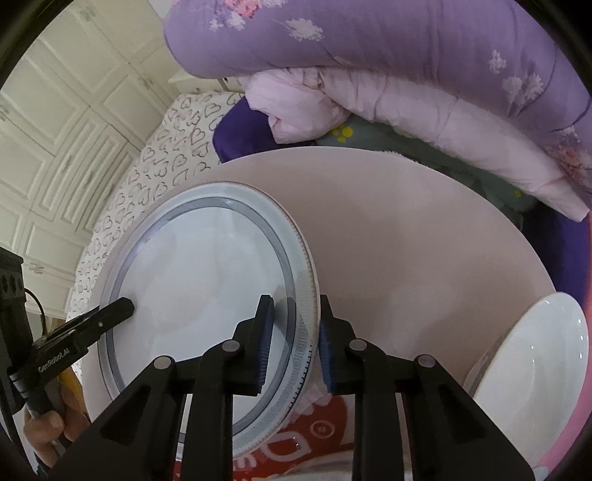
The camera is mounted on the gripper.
the point at (x=417, y=291) z-depth (m):
0.13
closer to viewer the point at (x=376, y=361) vs the point at (x=158, y=337):
point at (x=376, y=361)
the point at (x=185, y=306) camera range (m):
0.16
viewer distance to the point at (x=465, y=248) (m):
0.13
the point at (x=376, y=361) distance from the point at (x=191, y=64) (m):
0.56
